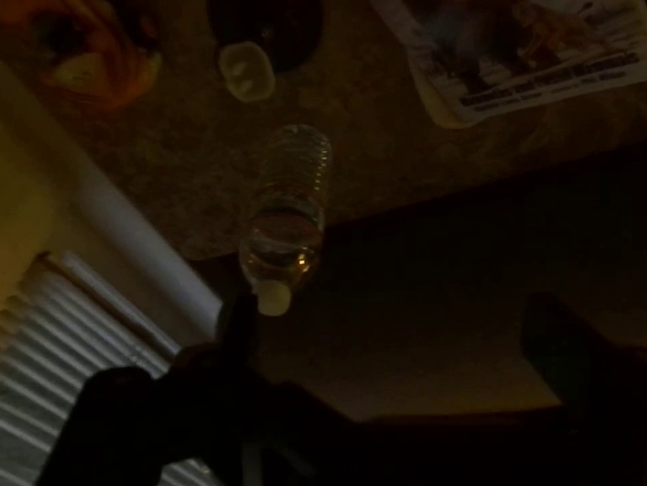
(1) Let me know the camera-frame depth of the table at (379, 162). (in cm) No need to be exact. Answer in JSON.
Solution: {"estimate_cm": 50}
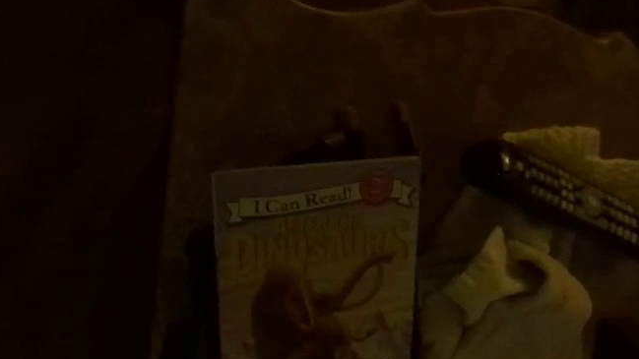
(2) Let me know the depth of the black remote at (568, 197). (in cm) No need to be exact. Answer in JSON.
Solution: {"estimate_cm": 58}
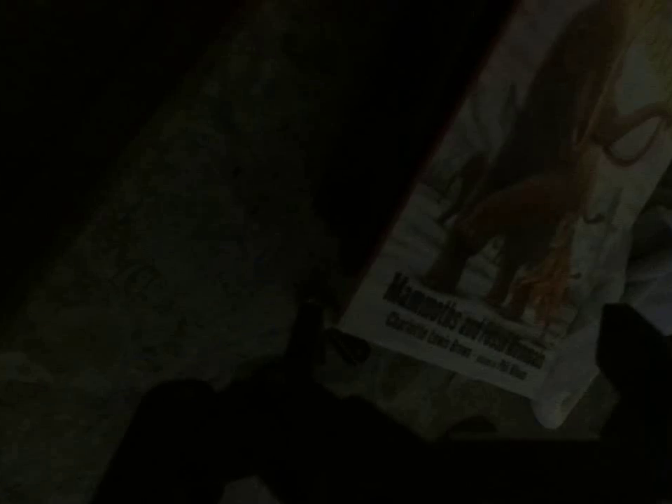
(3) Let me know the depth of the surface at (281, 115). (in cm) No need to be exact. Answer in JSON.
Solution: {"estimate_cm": 18}
